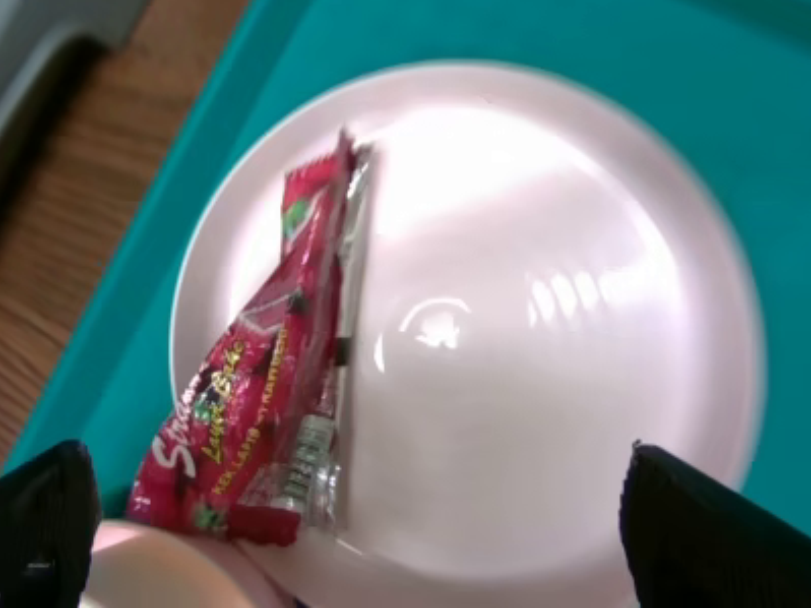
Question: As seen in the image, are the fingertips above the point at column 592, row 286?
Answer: No.

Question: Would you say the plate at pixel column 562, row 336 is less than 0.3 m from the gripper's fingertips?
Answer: Yes.

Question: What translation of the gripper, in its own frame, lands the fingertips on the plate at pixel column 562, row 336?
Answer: 0.067 m to the right, 0.048 m down, 0.112 m forward.

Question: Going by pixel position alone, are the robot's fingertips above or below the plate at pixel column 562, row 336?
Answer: Below.

